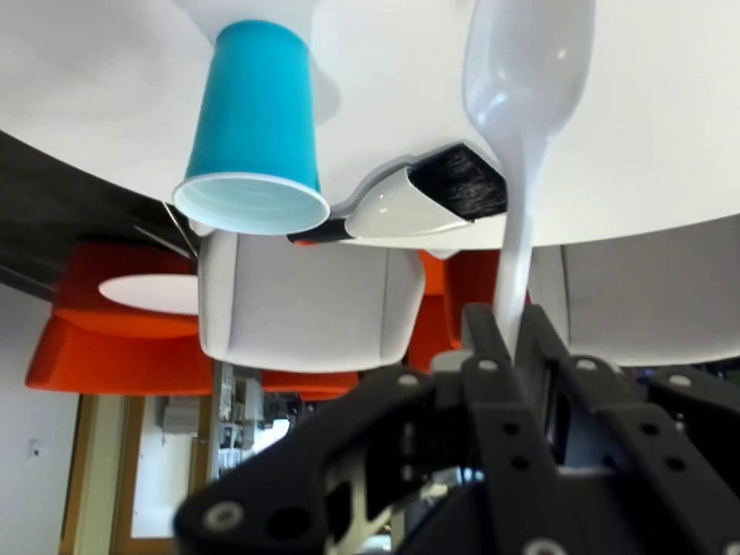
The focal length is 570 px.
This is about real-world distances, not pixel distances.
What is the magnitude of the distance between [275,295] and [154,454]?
194.38 inches

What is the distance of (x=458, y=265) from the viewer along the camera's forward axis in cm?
172.8

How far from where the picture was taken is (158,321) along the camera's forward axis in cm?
303.6

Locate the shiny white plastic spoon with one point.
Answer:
(523, 146)

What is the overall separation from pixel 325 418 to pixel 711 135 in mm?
541

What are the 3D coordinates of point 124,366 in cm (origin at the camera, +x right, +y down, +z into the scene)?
(-132.7, 48.4, 314.6)

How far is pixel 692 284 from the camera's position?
122.2 cm

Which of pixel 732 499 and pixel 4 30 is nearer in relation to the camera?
pixel 732 499

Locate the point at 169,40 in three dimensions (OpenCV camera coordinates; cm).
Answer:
(-13.5, -16.1, 39.3)

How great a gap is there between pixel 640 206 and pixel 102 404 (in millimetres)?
5275

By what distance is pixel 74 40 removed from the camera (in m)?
0.394

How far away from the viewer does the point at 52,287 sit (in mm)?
3752

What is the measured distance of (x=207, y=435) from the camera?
19.930 ft

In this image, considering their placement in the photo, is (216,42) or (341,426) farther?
(216,42)

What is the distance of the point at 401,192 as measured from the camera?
58.1cm

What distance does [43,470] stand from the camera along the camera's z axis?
408.4 centimetres

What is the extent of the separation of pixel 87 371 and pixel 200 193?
304.6 cm

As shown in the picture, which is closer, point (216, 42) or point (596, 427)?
point (596, 427)
